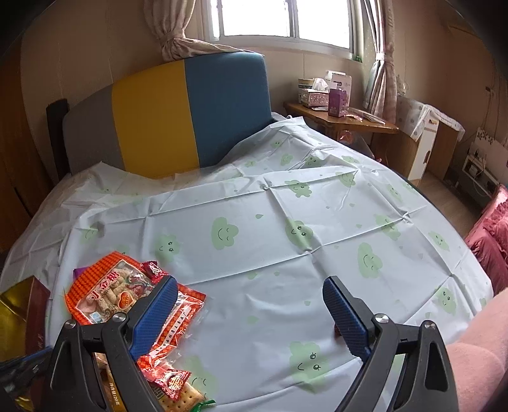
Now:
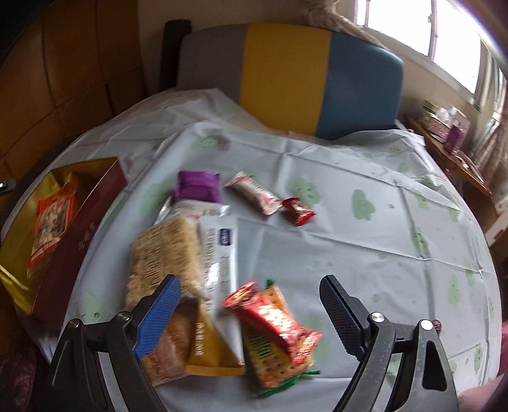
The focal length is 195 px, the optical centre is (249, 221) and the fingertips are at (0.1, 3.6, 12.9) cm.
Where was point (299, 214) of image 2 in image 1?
[155, 276]
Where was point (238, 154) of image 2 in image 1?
[112, 234]
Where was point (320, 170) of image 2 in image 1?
[179, 217]
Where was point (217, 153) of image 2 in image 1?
[98, 240]
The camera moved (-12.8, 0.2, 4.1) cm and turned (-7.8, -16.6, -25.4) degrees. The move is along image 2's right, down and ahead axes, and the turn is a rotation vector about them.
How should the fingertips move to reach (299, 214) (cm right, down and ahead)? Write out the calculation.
Same point in image 1: (155, 276)
Lens distortion: too large to triangulate
Depth ≈ 24.2 cm
Right of the camera ≈ 6.4 cm
Down from the camera ≈ -0.8 cm
From the fingertips = (right, down, depth) - fingertips = (6.4, -0.8, 24.2) - (0.1, 3.6, 12.9) = (6.3, -4.4, 11.3) cm
Between the fingers? no
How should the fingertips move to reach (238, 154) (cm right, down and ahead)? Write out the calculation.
Same point in image 1: (112, 234)
Lens distortion: too large to triangulate
Depth ≈ 32.8 cm
Right of the camera ≈ -1.9 cm
Down from the camera ≈ -11.8 cm
From the fingertips = (right, down, depth) - fingertips = (-1.9, -11.8, 32.8) - (0.1, 3.6, 12.9) = (-2.0, -15.4, 19.9) cm
Between the fingers? no
